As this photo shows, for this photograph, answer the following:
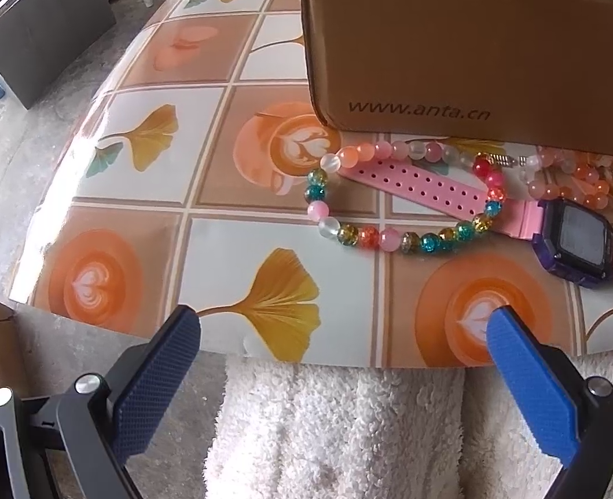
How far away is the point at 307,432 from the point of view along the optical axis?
14.8 cm

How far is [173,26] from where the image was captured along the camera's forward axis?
26.0cm

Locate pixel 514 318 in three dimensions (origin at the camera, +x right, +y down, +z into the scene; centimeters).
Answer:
(6.3, 2.3, 9.4)

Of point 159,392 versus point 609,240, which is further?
point 609,240

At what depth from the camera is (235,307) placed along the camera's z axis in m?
0.160

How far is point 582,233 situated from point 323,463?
0.165 meters

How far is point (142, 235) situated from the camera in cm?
17.8

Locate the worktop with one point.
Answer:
(223,241)

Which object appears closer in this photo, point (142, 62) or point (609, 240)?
point (609, 240)

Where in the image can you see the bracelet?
[397, 200]

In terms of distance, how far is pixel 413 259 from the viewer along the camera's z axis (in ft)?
0.523

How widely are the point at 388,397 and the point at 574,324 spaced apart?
9.9cm

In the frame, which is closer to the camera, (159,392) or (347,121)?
(159,392)

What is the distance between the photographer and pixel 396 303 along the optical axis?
153mm

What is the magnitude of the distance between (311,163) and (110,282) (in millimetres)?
126

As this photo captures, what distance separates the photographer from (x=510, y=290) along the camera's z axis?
148 millimetres

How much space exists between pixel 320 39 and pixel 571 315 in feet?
0.580

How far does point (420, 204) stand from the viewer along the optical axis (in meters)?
0.170

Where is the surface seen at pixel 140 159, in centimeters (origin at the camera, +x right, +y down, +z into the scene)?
(-10.3, -5.2, 19.8)
